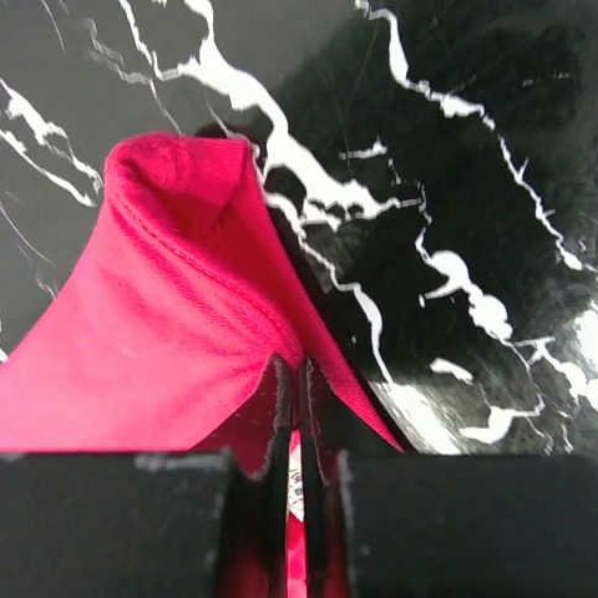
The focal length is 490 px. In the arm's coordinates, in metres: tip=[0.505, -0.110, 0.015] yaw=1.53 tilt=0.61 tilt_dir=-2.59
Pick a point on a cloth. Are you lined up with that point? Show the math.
Cloth: at (178, 302)
Going straight down, the gripper lands at: (301, 361)
Error right in the picture ≈ -0.034 m
Error up in the picture ≈ 0.021 m
Picture right, in the arm's axes = (cos(yaw), sin(yaw)) = (cos(1.53), sin(1.53)) = (0.041, 0.999)
Picture up, in the arm's axes = (-sin(yaw), cos(yaw)) = (-0.999, 0.041)
Move = error right × picture right + error up × picture up = -0.034 × (0.041, 0.999) + 0.021 × (-0.999, 0.041) = (-0.022, -0.033) m
Target = tip + move = (0.505, -0.110) + (-0.022, -0.033) = (0.483, -0.143) m
Length of the move = √((-0.022)² + (-0.033)²) = 0.040 m
Lined up (within 0.02 m)? 0.040 ≥ 0.02, so no
